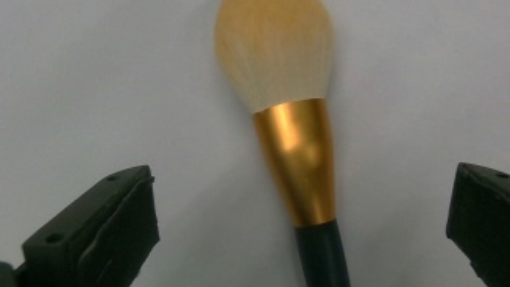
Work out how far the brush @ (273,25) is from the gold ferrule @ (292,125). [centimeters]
The brush @ (273,25) and the gold ferrule @ (292,125) sit about 3.5 centimeters from each other.
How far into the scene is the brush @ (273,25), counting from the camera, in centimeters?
The estimated depth of the brush @ (273,25) from the camera is 11.8 centimeters.
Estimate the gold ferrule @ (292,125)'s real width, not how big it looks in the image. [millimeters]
The span of the gold ferrule @ (292,125) from edge to edge is 23 millimeters.
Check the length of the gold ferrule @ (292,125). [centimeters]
The object referred to as the gold ferrule @ (292,125) is roughly 4.5 centimeters long.
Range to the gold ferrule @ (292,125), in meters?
The depth of the gold ferrule @ (292,125) is 0.123 meters.
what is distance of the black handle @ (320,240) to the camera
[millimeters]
Along the camera's viewing axis, the black handle @ (320,240) is 125 millimeters out.
